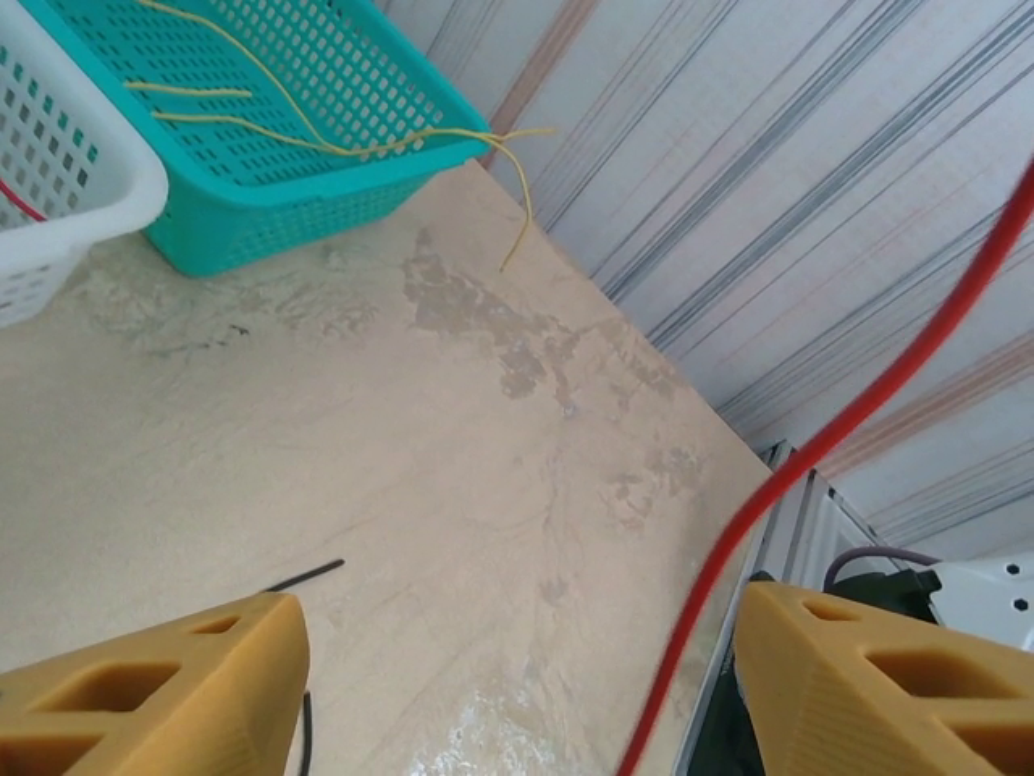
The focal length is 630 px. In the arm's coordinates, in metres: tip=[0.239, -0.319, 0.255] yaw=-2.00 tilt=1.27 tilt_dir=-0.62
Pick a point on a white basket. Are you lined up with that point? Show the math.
White basket: at (76, 162)
Where the gripper would land if it went straight down: below the image
Offset right in the image ≈ -0.147 m
Offset up in the image ≈ 0.231 m
Image right, in the arm's axes = (cos(yaw), sin(yaw)) = (cos(-2.00), sin(-2.00)) = (-0.416, -0.909)
Image up, in the arm's axes = (-sin(yaw), cos(yaw)) = (0.909, -0.416)
Move = offset right · image right + offset up · image up = -0.147 · (-0.416, -0.909) + 0.231 · (0.909, -0.416) = (0.271, 0.038) m
New position = tip + move = (0.239, -0.319) + (0.271, 0.038) = (0.510, -0.281) m
Distance to move = √(0.271² + 0.038²) = 0.274 m
Lined up (within 0.02 m)? 0.274 ≥ 0.02, so no
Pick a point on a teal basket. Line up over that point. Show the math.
Teal basket: at (252, 194)
Where the gripper would land if it went straight down: below the image
Offset right in the image ≈ -0.073 m
Offset up in the image ≈ 0.233 m
Image right, in the arm's axes = (cos(yaw), sin(yaw)) = (cos(-2.00), sin(-2.00)) = (-0.416, -0.909)
Image up, in the arm's axes = (-sin(yaw), cos(yaw)) = (0.909, -0.416)
Move = offset right · image right + offset up · image up = -0.073 · (-0.416, -0.909) + 0.233 · (0.909, -0.416) = (0.242, -0.031) m
New position = tip + move = (0.239, -0.319) + (0.242, -0.031) = (0.481, -0.350) m
Distance to move = √(0.242² + (-0.031)²) = 0.244 m
Lined up before moving (within 0.02 m)? 0.244 ≥ 0.02, so no
